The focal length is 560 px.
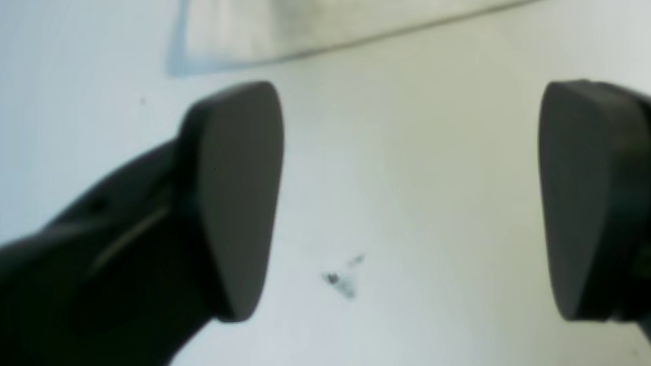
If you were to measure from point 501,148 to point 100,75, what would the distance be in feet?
0.588

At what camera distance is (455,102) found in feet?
0.722

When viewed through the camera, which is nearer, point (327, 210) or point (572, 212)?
point (572, 212)

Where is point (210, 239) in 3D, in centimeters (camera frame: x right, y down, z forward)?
(-1.6, 0.8, 8.8)

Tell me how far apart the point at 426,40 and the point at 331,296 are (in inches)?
4.37

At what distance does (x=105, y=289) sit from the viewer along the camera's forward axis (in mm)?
77

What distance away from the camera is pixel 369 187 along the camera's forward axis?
0.221m

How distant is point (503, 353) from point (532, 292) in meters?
0.024

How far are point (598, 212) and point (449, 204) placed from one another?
0.436ft

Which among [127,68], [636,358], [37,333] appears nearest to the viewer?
[37,333]

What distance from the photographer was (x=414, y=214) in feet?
0.700

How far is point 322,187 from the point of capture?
0.741 ft

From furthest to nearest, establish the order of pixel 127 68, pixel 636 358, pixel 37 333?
pixel 127 68 → pixel 636 358 → pixel 37 333

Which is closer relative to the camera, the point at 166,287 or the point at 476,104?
the point at 166,287

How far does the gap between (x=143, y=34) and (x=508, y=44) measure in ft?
0.534

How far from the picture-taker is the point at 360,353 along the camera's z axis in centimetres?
20.7

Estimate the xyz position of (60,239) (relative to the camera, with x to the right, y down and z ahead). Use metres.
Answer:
(-0.031, 0.006, 0.074)

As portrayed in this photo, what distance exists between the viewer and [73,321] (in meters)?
0.073

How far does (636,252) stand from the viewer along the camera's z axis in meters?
0.076

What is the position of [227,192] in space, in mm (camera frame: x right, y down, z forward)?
(-15, 1, 95)

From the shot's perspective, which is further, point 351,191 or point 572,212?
point 351,191

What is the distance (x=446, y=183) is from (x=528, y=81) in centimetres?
5.4

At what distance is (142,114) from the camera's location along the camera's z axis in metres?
0.256
